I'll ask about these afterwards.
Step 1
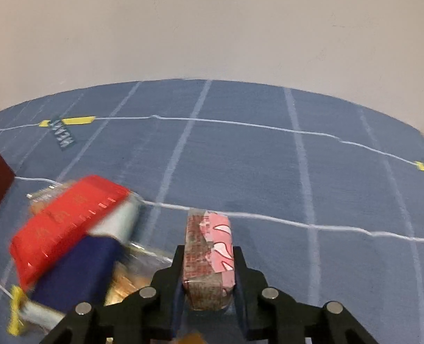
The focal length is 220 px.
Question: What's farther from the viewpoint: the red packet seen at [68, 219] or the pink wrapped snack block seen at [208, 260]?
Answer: The red packet.

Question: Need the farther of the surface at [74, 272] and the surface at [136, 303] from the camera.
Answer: The surface at [74, 272].

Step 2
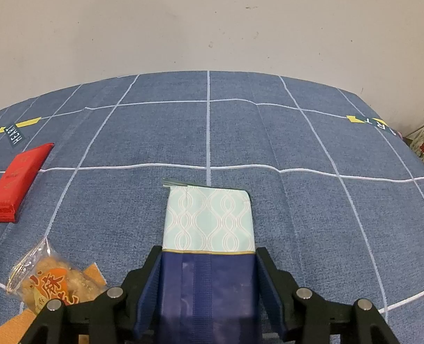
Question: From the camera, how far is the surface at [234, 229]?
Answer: Around 11.7cm.

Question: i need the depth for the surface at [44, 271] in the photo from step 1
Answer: Around 9.3cm.

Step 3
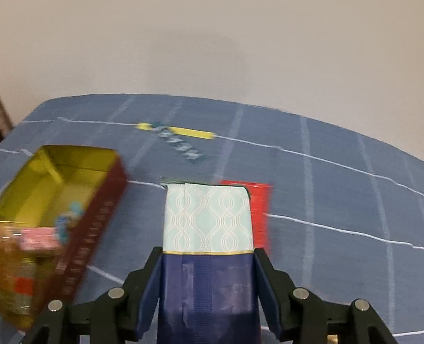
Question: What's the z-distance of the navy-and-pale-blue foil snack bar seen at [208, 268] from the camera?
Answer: Around 9.9cm.

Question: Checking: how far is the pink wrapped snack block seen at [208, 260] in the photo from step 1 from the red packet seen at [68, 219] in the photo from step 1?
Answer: Around 9.8cm.

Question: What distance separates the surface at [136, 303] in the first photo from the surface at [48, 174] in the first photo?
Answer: Around 22.3cm.

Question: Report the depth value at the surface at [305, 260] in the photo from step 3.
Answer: Around 19.9cm.

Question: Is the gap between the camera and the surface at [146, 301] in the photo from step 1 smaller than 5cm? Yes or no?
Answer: No.

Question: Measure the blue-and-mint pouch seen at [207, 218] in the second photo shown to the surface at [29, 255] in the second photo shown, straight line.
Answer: Around 14.1cm.

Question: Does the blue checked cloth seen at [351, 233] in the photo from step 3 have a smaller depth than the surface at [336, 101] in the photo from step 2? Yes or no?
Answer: Yes.

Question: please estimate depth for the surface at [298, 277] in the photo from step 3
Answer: Around 18.7cm.

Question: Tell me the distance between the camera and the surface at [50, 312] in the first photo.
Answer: Around 7.2cm.

